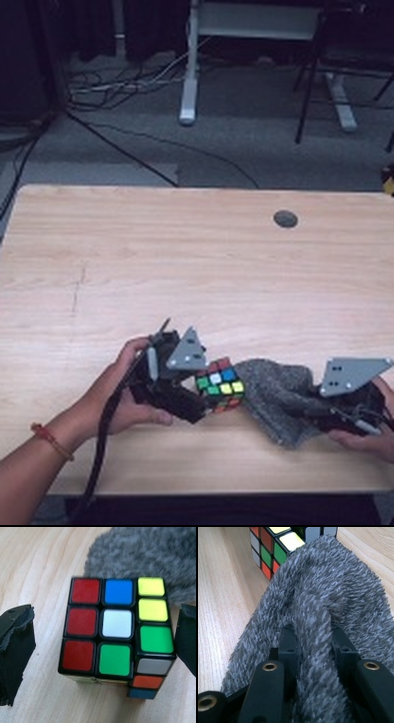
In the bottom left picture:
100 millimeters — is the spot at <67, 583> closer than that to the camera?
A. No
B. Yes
A
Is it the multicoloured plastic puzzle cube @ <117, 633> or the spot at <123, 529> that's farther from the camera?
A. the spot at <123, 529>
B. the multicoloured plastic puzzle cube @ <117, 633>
A
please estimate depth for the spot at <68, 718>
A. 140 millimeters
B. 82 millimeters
A
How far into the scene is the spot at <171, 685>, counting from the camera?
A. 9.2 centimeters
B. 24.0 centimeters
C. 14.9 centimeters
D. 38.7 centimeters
C
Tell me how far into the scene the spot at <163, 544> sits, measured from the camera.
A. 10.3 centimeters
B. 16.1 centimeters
B
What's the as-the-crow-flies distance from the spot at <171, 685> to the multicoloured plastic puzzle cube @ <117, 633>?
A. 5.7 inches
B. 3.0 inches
B
